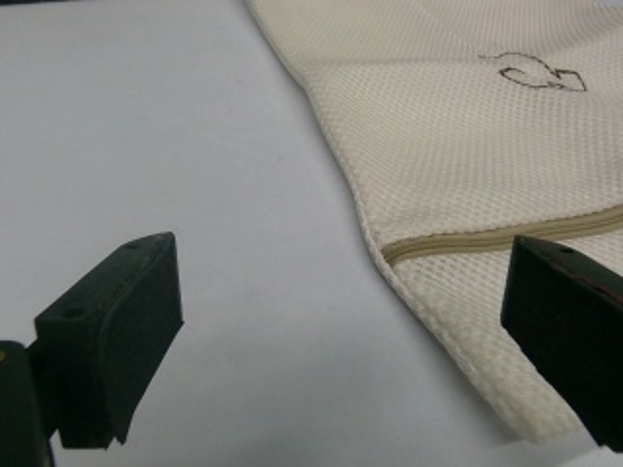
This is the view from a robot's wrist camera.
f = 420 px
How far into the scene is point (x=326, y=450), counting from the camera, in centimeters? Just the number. 14.9
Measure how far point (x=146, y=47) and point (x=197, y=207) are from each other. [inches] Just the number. 7.2
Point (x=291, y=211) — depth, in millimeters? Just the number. 219
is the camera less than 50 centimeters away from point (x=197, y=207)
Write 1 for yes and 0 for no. 1
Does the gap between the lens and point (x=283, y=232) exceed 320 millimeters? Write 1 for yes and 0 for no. 0
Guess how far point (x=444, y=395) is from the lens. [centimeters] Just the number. 16.3
